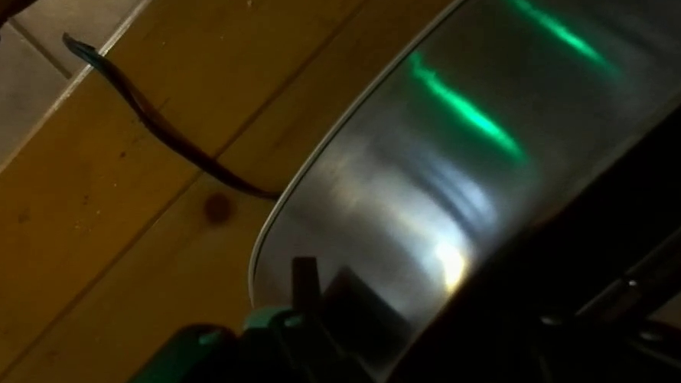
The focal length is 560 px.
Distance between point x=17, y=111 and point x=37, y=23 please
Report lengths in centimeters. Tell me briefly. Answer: About 17.8cm apart.
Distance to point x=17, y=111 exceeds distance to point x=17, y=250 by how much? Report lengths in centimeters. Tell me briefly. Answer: 77.2cm, approximately.
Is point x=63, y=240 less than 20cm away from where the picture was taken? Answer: Nope.
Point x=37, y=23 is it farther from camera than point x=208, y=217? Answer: Yep.
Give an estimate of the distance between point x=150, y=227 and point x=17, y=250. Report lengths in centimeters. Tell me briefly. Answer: That's roughly 8.0cm.
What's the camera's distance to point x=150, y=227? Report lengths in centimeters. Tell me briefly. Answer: Approximately 31.5cm.
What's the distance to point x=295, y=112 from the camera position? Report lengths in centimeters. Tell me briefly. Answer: It's about 30.7cm away.
